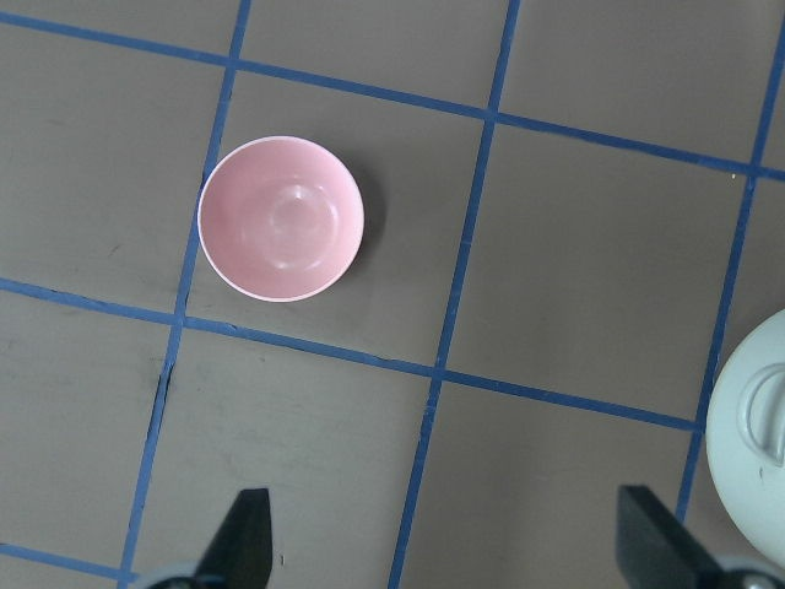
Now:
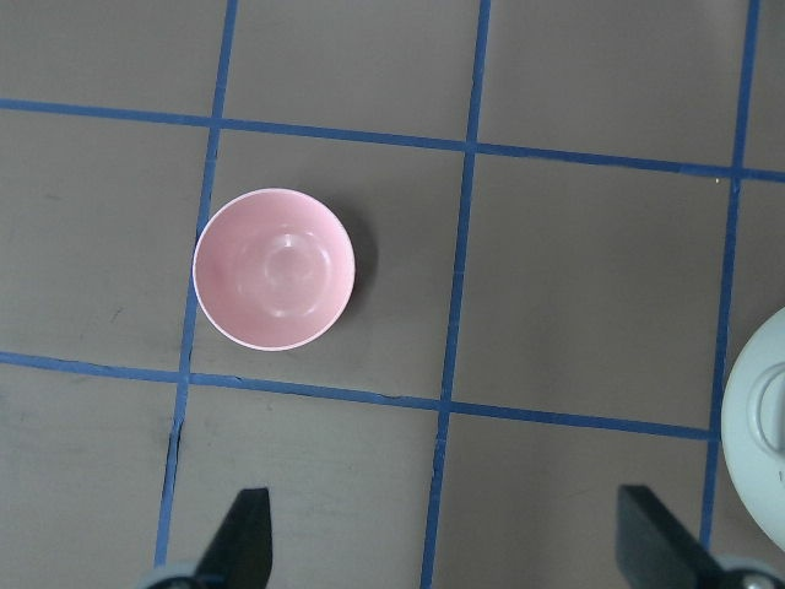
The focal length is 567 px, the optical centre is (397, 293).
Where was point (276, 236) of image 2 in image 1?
[286, 186]
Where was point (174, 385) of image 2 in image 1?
[168, 327]
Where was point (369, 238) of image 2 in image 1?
[379, 198]
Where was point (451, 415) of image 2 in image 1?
[444, 383]
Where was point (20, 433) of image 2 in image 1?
[7, 360]
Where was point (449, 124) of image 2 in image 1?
[471, 90]
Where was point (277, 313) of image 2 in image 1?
[280, 265]
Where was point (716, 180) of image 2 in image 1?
[733, 176]
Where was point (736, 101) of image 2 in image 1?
[762, 97]
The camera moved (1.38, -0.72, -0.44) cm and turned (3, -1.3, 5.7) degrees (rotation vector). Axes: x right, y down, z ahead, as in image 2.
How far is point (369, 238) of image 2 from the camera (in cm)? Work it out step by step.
Match in image 1: (379, 198)
Lens distortion: small
Without the rotation = (379, 198) rotated by (-3, 1.3, -5.7) degrees = (384, 230)
Shift in x = 384 - 369 = 15 px
Pixels from centre = 384 - 397 = -13 px
Depth = (focal length * move right - pixels from centre * move ahead) / shift = (567 * 1.38 - (-13) * (-0.44)) / 15 = (782.46 - 5.72) / 15 = 776.74 / 15 = 51.8 cm
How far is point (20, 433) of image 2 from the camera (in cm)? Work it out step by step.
Match in image 1: (7, 360)
Lens distortion: small
Without the rotation = (7, 360) rotated by (-3, 1.3, -5.7) degrees = (32, 427)
Shift in x = 32 - 20 = 12 px
Pixels from centre = 32 - 397 = -365 px
Depth = (focal length * move right - pixels from centre * move ahead) / shift = (567 * 1.38 - (-365) * (-0.44)) / 12 = (782.46 - 160.6) / 12 = 621.86 / 12 = 51.8 cm
